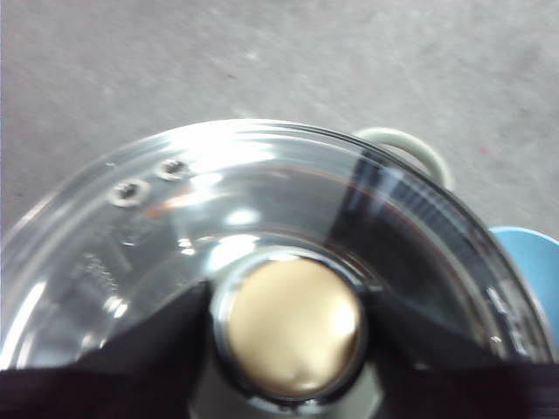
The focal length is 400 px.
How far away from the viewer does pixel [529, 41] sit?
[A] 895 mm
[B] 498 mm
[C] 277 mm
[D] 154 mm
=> [B]
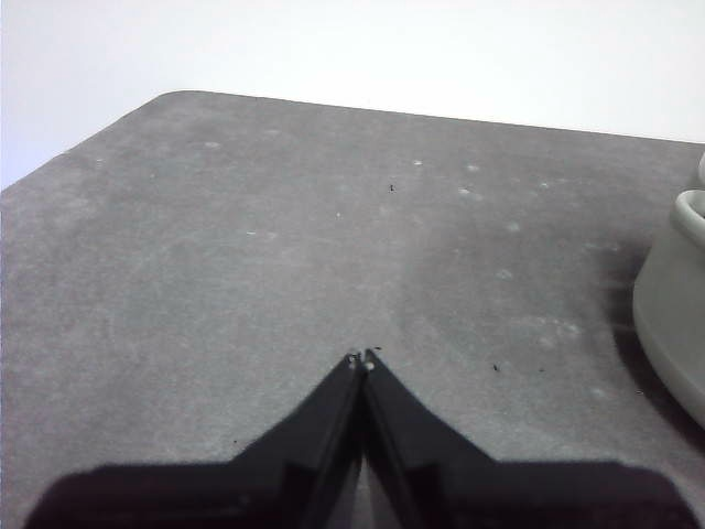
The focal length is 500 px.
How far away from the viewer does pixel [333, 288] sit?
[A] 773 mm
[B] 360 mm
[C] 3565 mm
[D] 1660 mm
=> [B]
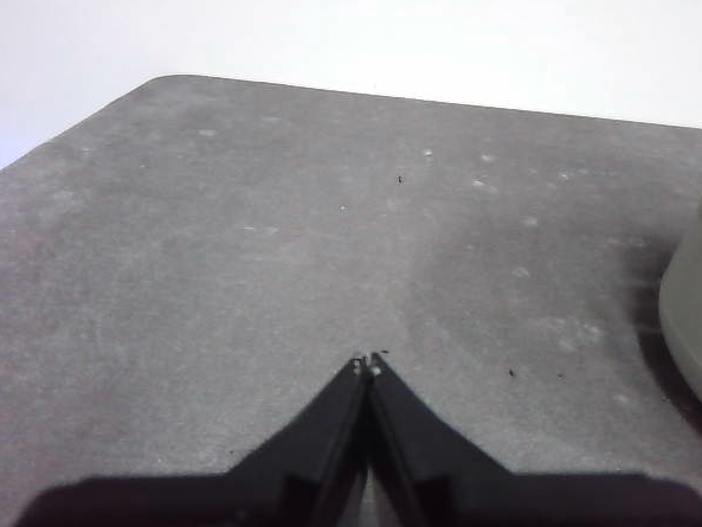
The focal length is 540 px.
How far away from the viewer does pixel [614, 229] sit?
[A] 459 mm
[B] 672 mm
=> [A]
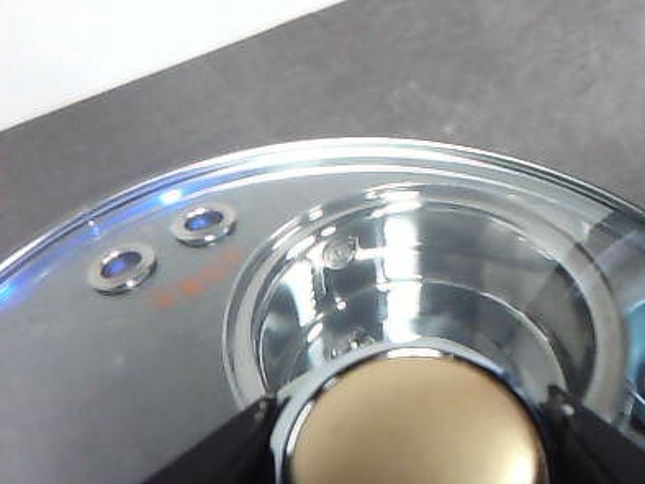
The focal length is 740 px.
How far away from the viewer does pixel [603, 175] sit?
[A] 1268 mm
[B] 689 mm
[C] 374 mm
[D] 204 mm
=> [B]
